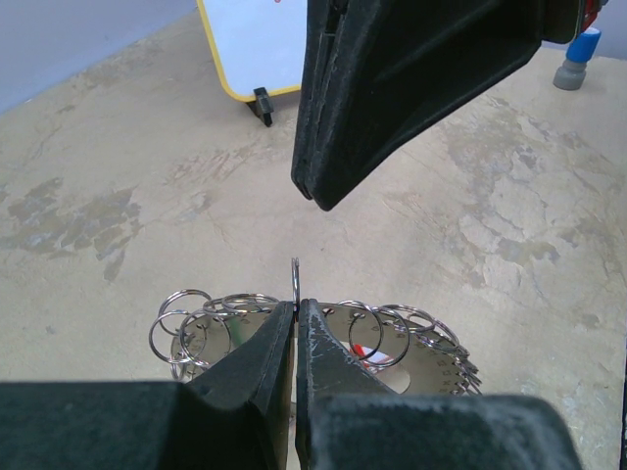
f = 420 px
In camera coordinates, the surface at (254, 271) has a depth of 33.8 cm.
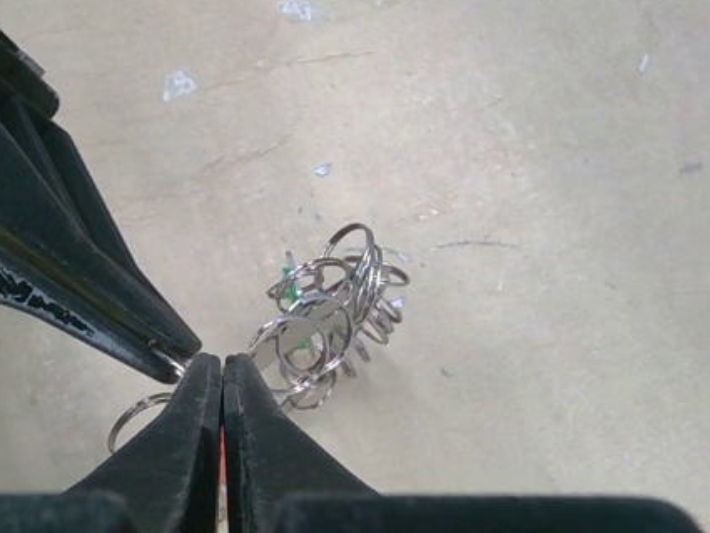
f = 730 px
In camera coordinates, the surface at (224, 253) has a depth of 32.7 cm.
